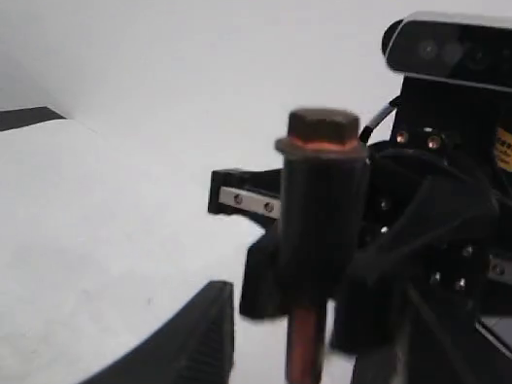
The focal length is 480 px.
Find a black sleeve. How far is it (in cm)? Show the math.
Location: (322, 242)
Endpoints: (278, 250), (354, 249)
Size in pixels = √((354 − 278)² + (250 − 249)²) = 76 px
Physical size ≈ 1.8 cm
Depth = focal length × physical size ÷ size in pixels = 480 × 1.8 ÷ 76 = 11.4 cm
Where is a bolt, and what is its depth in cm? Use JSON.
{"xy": [320, 140], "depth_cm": 10.5}
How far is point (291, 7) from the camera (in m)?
0.683
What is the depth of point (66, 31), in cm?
82.0
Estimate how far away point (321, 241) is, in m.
0.109
